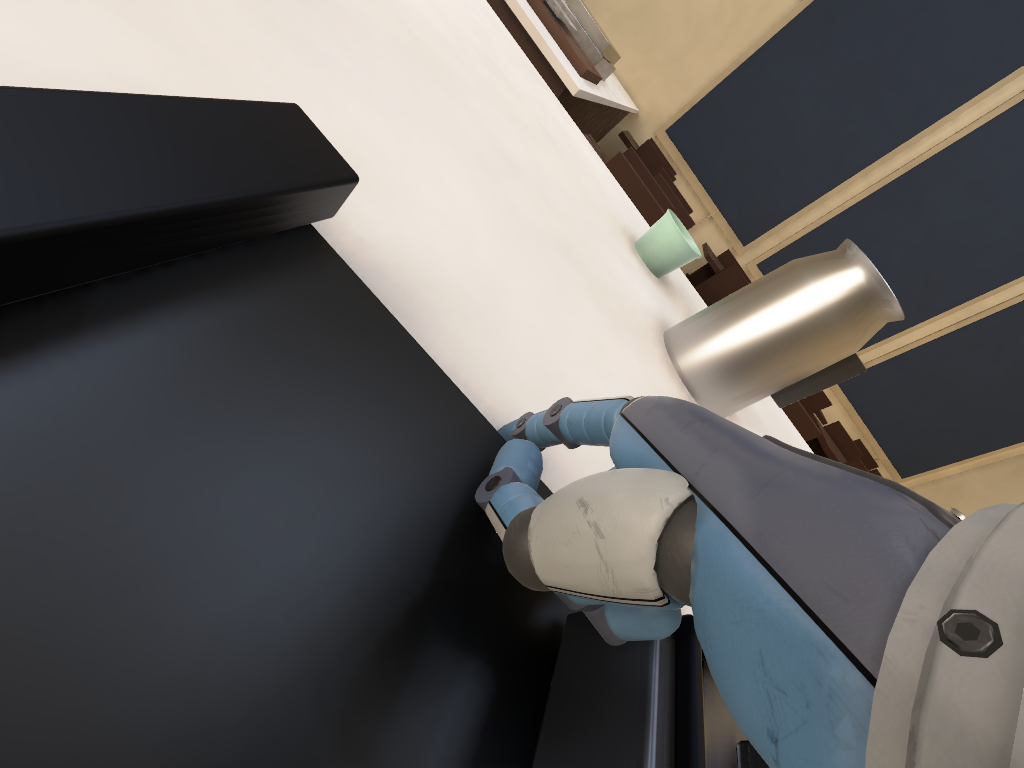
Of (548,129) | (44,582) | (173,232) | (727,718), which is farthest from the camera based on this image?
(548,129)

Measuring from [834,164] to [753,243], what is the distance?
0.754 meters

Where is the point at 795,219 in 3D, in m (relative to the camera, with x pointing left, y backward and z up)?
(-2.357, -3.716, 1.368)

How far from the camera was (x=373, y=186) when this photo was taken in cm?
21.1

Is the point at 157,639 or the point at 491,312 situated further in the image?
the point at 491,312

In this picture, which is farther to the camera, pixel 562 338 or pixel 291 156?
pixel 562 338

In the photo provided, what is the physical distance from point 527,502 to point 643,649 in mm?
47

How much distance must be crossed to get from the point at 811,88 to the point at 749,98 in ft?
1.339

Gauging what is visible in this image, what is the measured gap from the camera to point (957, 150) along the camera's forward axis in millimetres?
3210

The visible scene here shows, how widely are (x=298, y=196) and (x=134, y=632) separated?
10.6 cm

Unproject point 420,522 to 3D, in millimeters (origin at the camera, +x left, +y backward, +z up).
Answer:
(25, -122, -38)

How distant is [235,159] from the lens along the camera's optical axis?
11.0 centimetres

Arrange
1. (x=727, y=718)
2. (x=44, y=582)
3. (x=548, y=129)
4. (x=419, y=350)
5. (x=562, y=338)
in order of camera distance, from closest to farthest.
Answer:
1. (x=44, y=582)
2. (x=727, y=718)
3. (x=419, y=350)
4. (x=562, y=338)
5. (x=548, y=129)

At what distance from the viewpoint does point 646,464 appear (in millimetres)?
94

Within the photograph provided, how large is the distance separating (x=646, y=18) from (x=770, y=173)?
153.5 centimetres

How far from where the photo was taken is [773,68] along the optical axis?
10.841 feet

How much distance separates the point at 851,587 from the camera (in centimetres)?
5.1

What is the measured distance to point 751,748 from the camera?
0.110 meters

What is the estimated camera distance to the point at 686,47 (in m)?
3.423

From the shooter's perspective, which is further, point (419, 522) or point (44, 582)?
point (419, 522)

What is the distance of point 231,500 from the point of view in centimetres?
9.2

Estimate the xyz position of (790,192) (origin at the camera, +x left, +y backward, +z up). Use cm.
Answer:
(-226.2, -363.0, 155.6)
